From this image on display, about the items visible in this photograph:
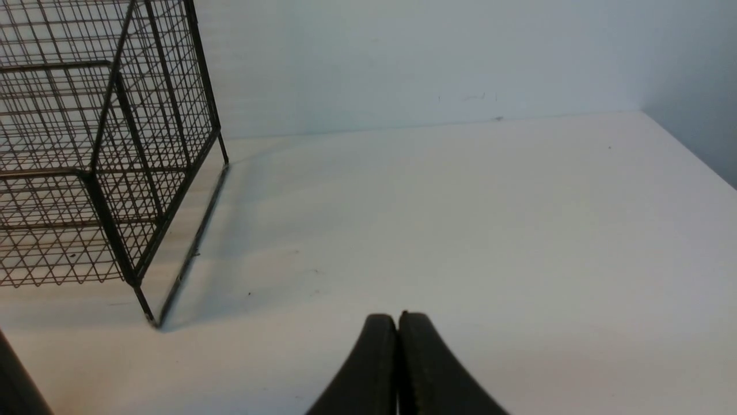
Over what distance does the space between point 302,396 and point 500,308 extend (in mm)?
142

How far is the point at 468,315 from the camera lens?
350 mm

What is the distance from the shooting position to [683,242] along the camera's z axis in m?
0.392

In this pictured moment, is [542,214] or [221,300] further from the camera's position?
[542,214]

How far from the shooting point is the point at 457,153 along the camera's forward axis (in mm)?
536

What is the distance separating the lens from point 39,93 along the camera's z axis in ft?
1.801

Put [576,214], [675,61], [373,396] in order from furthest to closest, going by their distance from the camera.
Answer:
[675,61] → [576,214] → [373,396]

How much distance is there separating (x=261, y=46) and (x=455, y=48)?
199 mm

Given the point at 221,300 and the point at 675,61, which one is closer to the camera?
the point at 221,300

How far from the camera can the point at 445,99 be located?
0.572 meters

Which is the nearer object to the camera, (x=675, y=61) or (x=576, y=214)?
(x=576, y=214)

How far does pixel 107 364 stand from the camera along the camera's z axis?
34.0 cm

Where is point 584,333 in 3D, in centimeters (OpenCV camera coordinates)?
(12.8, 7.3, 33.0)

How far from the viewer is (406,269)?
0.394 metres

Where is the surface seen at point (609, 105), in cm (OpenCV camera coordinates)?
(25.3, -12.3, 57.9)

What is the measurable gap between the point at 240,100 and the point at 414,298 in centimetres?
32.5

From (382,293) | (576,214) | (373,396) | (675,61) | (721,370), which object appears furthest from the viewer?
(675,61)

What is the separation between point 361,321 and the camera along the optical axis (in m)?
0.353

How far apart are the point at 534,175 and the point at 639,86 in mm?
188

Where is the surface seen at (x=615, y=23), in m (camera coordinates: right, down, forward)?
(0.235, -0.193, 0.525)

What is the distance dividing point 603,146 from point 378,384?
0.499m

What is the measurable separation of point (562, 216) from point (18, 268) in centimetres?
43.6

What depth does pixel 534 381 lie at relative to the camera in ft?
0.993
